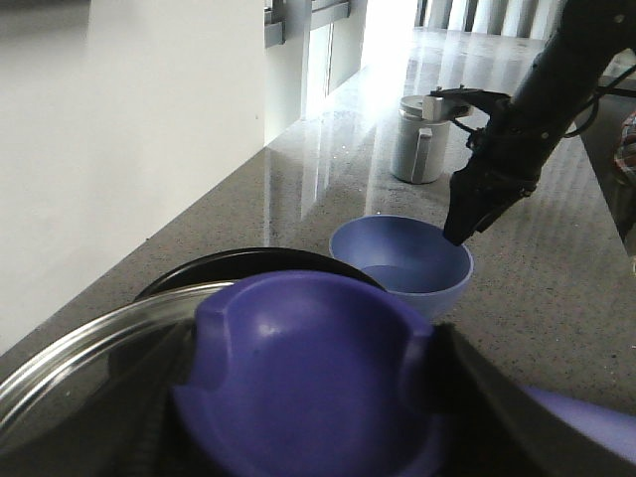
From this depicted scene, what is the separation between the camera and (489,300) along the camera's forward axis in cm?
55.1

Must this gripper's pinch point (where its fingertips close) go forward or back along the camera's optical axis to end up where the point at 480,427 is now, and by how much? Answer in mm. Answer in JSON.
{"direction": "back", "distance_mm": 24}

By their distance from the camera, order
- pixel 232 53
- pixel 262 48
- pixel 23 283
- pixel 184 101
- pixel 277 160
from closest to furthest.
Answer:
pixel 23 283
pixel 184 101
pixel 232 53
pixel 262 48
pixel 277 160

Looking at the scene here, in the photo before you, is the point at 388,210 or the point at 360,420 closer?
the point at 360,420

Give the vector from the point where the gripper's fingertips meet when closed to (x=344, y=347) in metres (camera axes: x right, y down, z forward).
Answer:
(0.007, -0.001, 0.004)

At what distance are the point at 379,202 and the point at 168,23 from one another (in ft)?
1.231

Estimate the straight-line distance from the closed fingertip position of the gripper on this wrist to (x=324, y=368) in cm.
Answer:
0.3

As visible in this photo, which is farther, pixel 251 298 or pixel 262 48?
pixel 262 48

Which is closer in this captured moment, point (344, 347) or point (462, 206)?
point (344, 347)

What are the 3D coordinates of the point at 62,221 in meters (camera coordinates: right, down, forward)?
(-0.242, 0.002, 0.465)

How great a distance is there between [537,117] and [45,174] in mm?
438

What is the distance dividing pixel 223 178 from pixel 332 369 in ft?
2.195

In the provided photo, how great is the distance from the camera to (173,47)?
1.864ft

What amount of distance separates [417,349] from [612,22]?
389mm

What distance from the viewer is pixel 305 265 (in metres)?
0.360

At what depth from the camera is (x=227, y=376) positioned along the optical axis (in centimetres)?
10.9

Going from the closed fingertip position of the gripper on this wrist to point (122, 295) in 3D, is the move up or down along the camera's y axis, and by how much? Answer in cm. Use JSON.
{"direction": "down", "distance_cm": 4.7}

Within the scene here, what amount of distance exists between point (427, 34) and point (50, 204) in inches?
79.91

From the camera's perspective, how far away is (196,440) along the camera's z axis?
88mm

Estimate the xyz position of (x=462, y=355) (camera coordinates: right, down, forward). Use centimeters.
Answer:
(3.1, 2.9, 10.6)

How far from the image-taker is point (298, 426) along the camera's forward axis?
10.4 centimetres

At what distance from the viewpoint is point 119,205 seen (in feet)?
1.768

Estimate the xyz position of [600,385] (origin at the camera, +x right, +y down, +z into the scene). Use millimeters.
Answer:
(260, 154, 456)

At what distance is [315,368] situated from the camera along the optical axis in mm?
116

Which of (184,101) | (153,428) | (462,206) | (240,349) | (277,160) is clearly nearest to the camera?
(153,428)

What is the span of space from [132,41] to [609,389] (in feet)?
1.864

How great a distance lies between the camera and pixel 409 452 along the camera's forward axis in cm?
9.9
